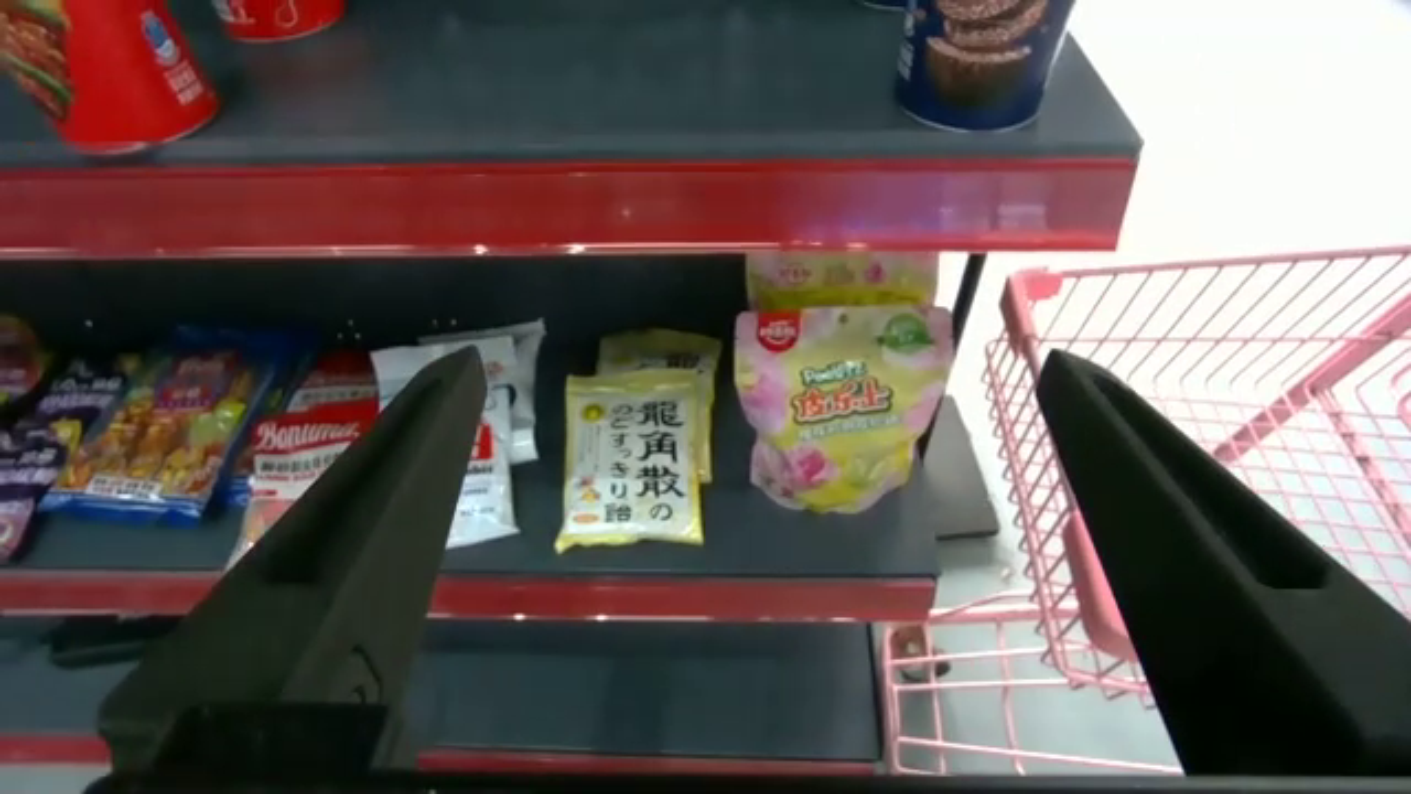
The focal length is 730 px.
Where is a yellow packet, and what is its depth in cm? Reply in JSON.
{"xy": [629, 466], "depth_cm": 69.3}
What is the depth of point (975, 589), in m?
1.218
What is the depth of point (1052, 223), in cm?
30.7
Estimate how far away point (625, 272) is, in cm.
77.1
